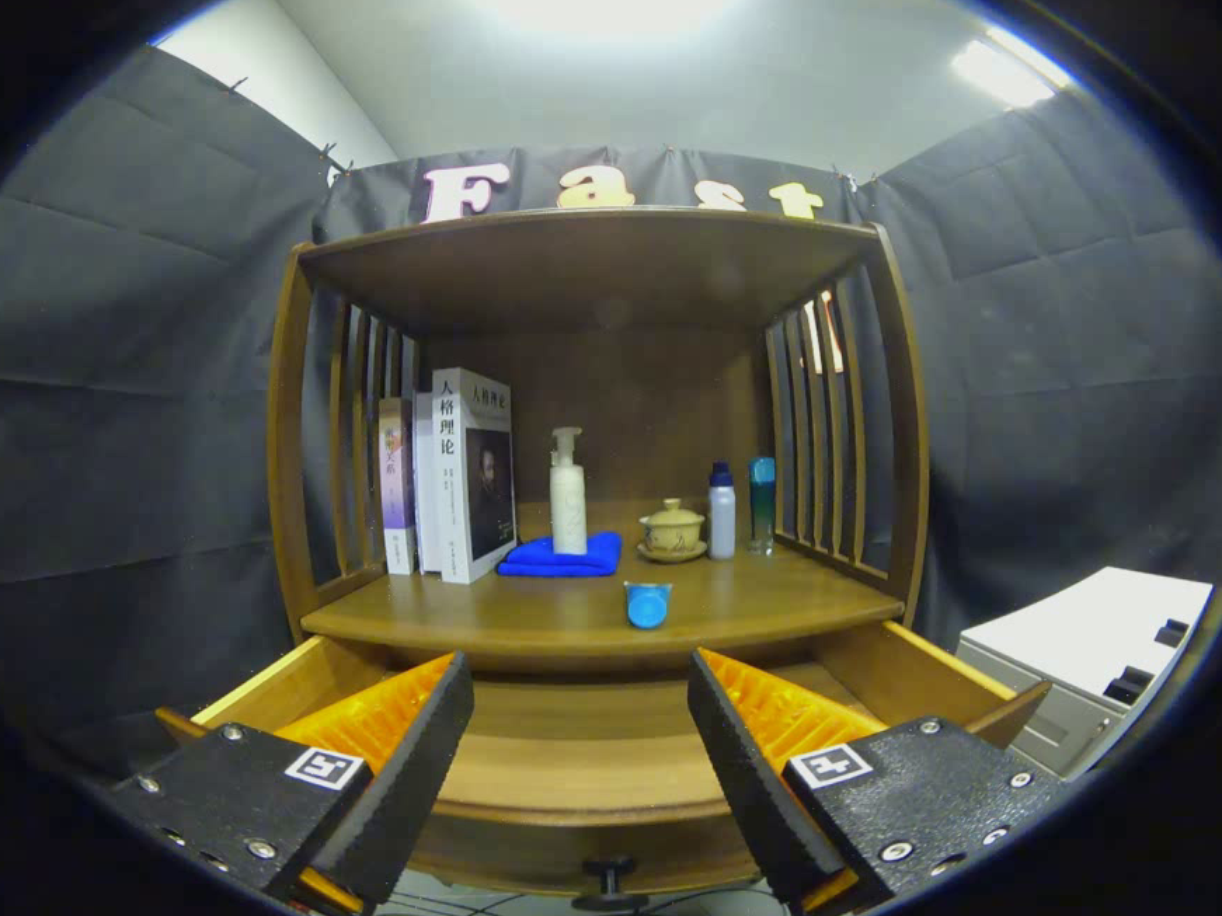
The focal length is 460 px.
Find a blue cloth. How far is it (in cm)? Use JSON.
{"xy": [531, 560], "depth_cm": 53.0}
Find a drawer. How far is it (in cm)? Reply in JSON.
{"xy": [581, 777], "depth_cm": 28.3}
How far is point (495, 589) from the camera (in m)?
0.468
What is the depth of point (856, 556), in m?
0.412
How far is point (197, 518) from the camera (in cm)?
69.7
